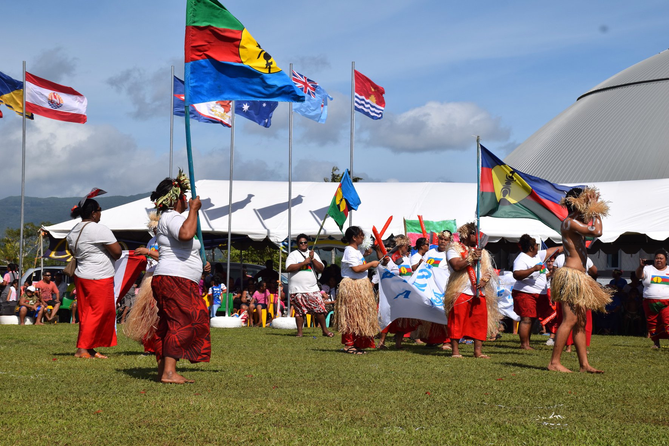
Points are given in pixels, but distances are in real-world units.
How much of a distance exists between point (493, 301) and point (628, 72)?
1608 inches

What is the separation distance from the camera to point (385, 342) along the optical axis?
11.3m

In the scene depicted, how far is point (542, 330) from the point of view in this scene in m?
13.4

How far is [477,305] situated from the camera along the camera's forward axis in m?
8.88

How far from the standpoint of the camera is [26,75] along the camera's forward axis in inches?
742

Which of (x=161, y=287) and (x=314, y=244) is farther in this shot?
(x=314, y=244)

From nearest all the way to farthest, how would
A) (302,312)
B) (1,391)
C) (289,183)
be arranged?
(1,391) < (302,312) < (289,183)

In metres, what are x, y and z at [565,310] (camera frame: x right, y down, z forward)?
(2.33, 0.89, 7.29)

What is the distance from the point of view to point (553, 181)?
119 feet

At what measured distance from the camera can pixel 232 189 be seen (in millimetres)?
20266

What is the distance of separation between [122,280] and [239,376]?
11.0ft

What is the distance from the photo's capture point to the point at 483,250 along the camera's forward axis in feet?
29.5

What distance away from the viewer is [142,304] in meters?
7.53

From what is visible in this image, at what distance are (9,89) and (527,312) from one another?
48.2 feet

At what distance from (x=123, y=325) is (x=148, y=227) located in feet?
7.91

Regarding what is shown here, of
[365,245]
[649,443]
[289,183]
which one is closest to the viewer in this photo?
[649,443]

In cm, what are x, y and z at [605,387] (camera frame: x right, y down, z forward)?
(237, 144, 630)

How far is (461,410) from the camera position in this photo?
5.06 m

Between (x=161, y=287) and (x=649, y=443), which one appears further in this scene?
(x=161, y=287)

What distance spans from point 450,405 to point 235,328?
32.8 ft

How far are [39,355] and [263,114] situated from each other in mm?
11064

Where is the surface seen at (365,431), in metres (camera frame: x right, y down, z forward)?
(0.18, 1.24, 4.29)

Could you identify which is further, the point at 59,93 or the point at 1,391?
the point at 59,93
